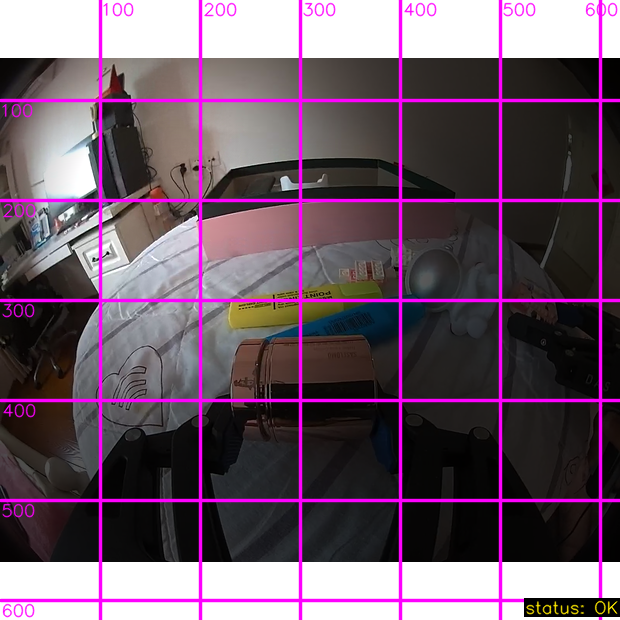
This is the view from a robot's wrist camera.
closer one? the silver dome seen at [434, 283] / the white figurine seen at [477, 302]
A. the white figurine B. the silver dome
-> A. the white figurine
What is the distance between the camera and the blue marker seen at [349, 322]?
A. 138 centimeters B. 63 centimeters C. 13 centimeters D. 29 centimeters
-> C. 13 centimeters
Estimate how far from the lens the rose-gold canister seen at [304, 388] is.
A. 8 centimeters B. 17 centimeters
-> A. 8 centimeters
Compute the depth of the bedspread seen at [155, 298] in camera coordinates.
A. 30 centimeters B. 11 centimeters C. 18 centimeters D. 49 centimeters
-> C. 18 centimeters
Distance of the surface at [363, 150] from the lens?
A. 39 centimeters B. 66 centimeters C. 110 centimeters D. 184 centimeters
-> C. 110 centimeters
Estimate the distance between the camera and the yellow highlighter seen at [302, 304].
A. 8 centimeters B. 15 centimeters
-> B. 15 centimeters
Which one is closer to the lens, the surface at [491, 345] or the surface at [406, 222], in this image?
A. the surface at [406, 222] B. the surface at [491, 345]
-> B. the surface at [491, 345]
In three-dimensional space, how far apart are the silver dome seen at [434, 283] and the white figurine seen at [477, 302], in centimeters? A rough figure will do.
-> 3 centimeters
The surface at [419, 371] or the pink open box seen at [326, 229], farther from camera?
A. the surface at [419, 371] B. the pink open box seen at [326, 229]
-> B. the pink open box seen at [326, 229]
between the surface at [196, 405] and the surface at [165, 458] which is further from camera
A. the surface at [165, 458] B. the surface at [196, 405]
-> B. the surface at [196, 405]
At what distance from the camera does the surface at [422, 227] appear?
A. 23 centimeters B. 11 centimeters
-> A. 23 centimeters
